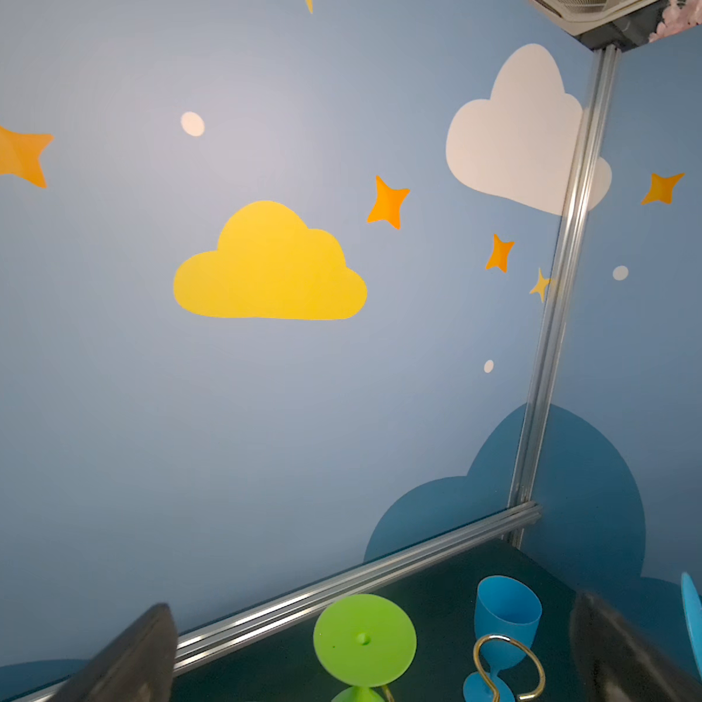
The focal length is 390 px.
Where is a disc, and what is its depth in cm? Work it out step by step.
Position in the image: (364, 639)
Edge pixels: (313, 640), (415, 640)
Size in pixels = 415 - 313 = 102 px
Physical size ≈ 7.5 cm
Depth = focal length * physical size / size in pixels = 390 * 7.5 / 102 = 28.7 cm
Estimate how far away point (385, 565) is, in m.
0.706
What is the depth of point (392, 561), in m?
0.715
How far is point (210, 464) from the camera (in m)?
0.509
